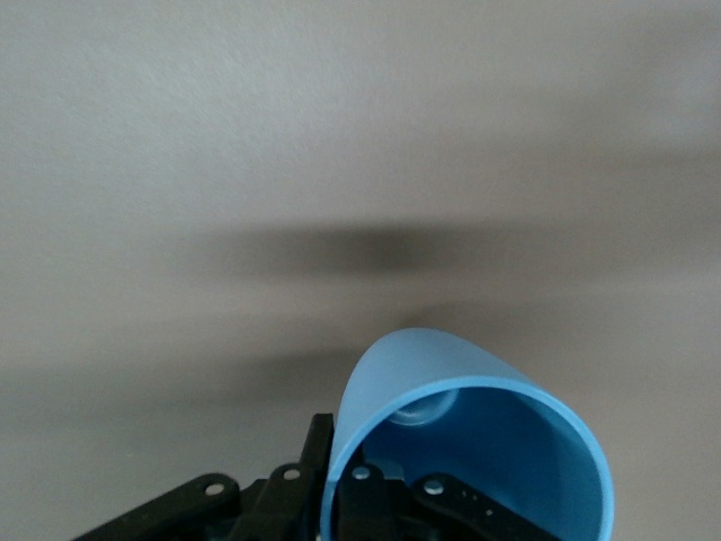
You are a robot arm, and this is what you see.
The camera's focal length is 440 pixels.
How far does the spot at [154, 207] sit from the blue cup seen at [473, 445]?
(1) 21.1 cm (2) 42.4 cm
(1)
Length of the straight line joining the spot at [19, 515] and the spot at [559, 298]?
(1) 37.4 cm (2) 21.1 cm (3) 66.3 cm (4) 11.9 cm
(1)
Depth check: which is nearer the camera, the spot at [652, 342] or the blue cup seen at [473, 445]?
(1) the spot at [652, 342] (2) the blue cup seen at [473, 445]
(2)
